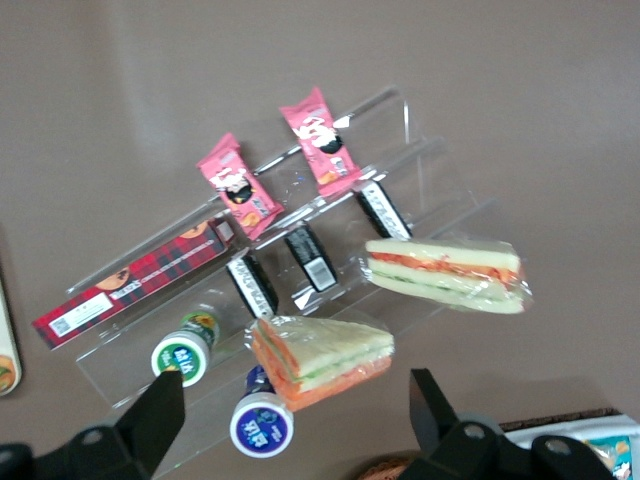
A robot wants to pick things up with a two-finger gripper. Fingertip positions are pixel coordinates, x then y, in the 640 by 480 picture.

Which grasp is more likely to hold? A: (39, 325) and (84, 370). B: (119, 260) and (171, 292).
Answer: B

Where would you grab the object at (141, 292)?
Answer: [[125, 258], [154, 301]]

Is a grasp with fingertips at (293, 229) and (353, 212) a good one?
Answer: No

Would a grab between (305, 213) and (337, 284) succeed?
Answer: No

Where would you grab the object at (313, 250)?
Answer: [[282, 263], [339, 244]]

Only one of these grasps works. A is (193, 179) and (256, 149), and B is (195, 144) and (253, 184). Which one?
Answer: A

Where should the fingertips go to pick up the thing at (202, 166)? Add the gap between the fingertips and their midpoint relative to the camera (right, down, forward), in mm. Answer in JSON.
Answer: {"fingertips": [[198, 174], [268, 179]], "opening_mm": 90, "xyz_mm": [-116, -81, 493]}

